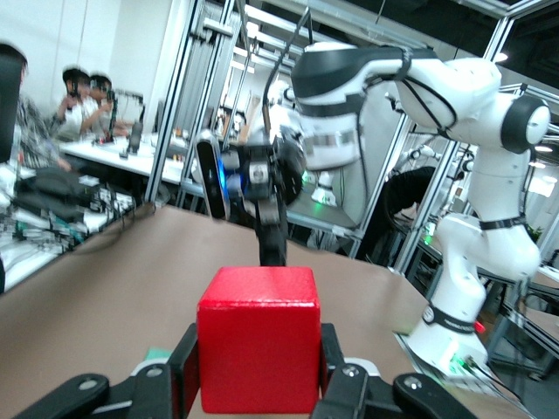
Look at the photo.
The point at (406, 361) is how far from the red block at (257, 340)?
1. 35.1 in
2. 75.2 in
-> 1. 35.1 in
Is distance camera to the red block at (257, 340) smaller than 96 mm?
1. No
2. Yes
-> 1. No
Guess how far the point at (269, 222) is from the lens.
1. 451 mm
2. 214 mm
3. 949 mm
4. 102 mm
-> 1. 451 mm
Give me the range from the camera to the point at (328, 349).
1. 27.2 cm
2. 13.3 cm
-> 2. 13.3 cm
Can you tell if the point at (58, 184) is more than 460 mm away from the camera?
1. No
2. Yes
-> 2. Yes
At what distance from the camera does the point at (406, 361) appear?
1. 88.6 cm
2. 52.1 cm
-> 1. 88.6 cm
